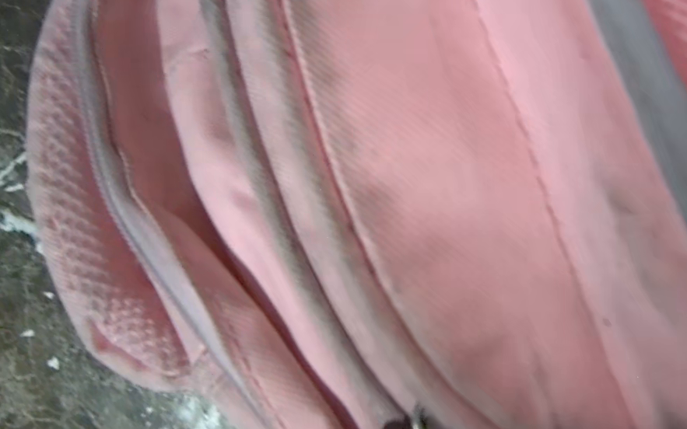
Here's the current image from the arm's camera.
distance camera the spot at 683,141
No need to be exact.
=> Approximately 7 cm.
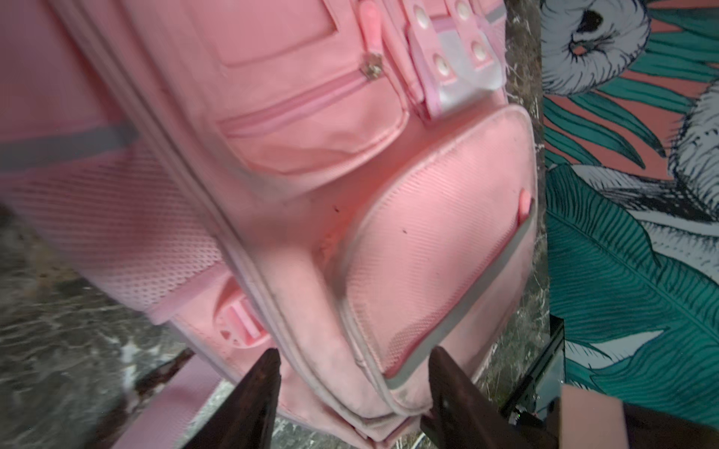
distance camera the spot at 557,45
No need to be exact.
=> Approximately 54 cm.
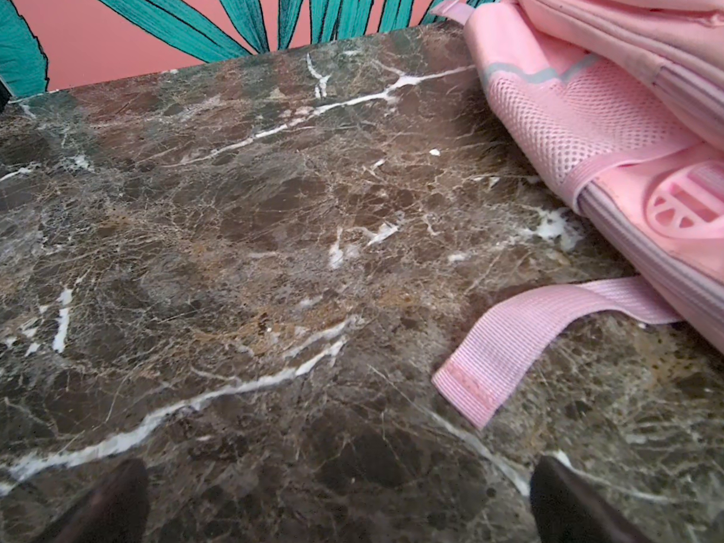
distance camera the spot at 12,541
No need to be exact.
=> Approximately 15 cm.
